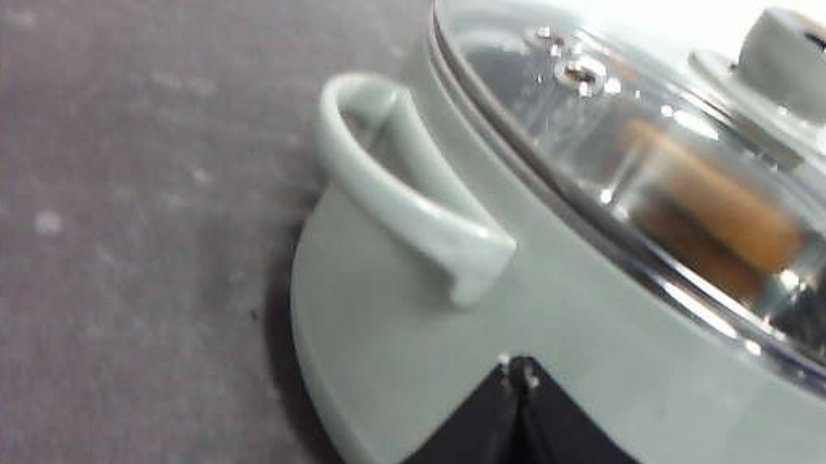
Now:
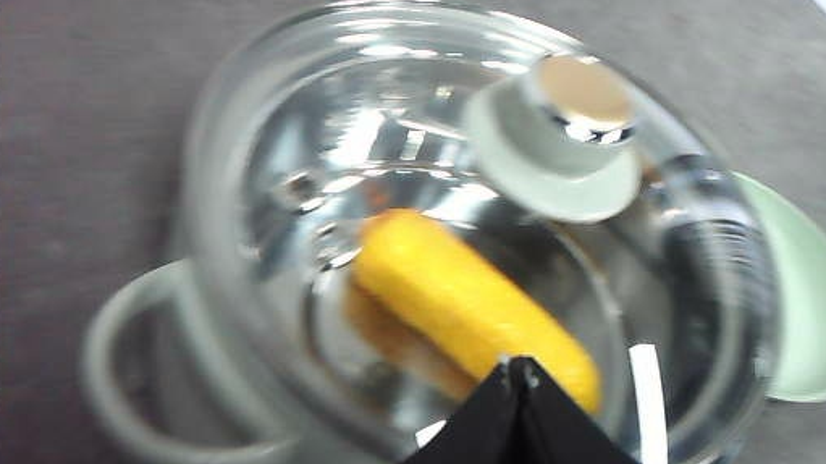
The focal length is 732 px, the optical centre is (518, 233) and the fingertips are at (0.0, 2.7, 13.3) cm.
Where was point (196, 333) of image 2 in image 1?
[415, 136]
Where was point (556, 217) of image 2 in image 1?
[793, 141]
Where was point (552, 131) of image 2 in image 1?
[807, 48]
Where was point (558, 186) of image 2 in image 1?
[791, 122]
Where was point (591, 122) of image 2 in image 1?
out of view
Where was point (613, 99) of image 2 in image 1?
out of view
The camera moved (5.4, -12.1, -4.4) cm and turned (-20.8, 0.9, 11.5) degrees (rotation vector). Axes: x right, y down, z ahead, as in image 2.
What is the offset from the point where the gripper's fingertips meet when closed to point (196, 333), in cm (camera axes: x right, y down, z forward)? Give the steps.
Match in image 1: (415, 136)
Lens distortion: small
Corrected for the turn = (415, 136) rotated by (20.8, -0.9, -11.5) degrees = (342, -132)
Shift in y = -132 − 333 = -465 px
Pixels from centre = -132 − 233 = -365 px
Depth = (focal length × move down − pixels from centre × move ahead) ÷ shift = (732 × (-12.1) − (-365) × (-4.4)) ÷ (-465) = (-8857.2 − 1606) ÷ (-465) = -10463.2 ÷ (-465) = 22.5 cm
Right of the camera = (x − centre x) × depth ÷ focal length = (196 − 518) × 22.5 ÷ 732 = -9.9 cm
Down from the camera = (y − centre y) × depth ÷ focal length = (333 − 233) × 22.5 ÷ 732 = 3.1 cm
Offset = (right, down, depth) − fingertips = (-9.9, 3.1, 22.5) − (0.0, 2.7, 13.3) = (-9.9, 0.4, 9.2) cm
If I closed now, would that point be between the fingertips? no
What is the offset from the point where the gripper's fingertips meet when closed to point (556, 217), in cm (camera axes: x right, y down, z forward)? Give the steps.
Match in image 1: (793, 141)
Lens distortion: small
Corrected for the turn = (793, 141) rotated by (20.8, -0.9, -11.5) degrees = (761, -215)
Shift in y = -215 − 217 = -432 px
Pixels from centre = -215 − 233 = -448 px
Depth = (focal length × move down − pixels from centre × move ahead) ÷ shift = (732 × (-12.1) − (-448) × (-4.4)) ÷ (-432) = (-8857.2 − 1971.2) ÷ (-432) = -10828.4 ÷ (-432) = 25.1 cm
Right of the camera = (x − centre x) × depth ÷ focal length = (556 − 518) × 25.1 ÷ 732 = 1.3 cm
Down from the camera = (y − centre y) × depth ÷ focal length = (217 − 233) × 25.1 ÷ 732 = -0.5 cm
Offset = (right, down, depth) − fingertips = (1.3, -0.5, 25.1) − (0.0, 2.7, 13.3) = (1.3, -3.2, 11.8) cm
If I closed now, would that point be between the fingertips? no
